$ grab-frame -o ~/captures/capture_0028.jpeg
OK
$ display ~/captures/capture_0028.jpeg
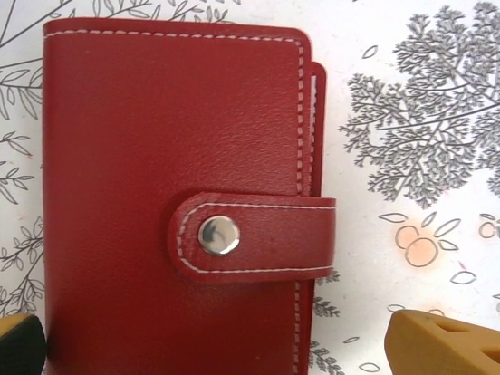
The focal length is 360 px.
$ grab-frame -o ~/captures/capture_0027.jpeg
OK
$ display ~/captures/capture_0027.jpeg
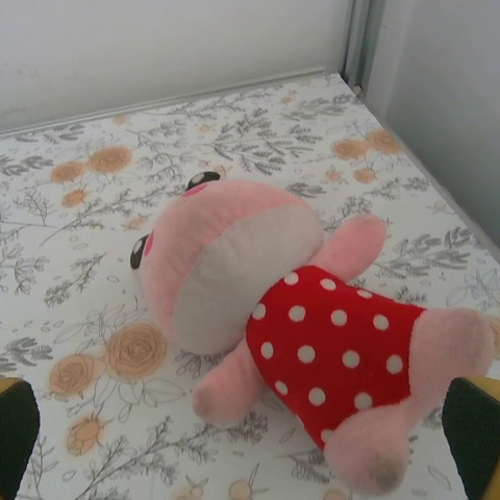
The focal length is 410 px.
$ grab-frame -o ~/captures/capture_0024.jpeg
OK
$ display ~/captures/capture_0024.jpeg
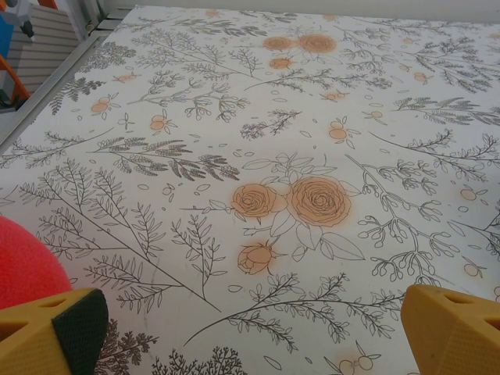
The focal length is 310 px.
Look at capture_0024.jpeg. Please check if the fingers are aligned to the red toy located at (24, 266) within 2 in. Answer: no
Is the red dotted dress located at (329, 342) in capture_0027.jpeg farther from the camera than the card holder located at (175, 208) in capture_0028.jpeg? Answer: yes
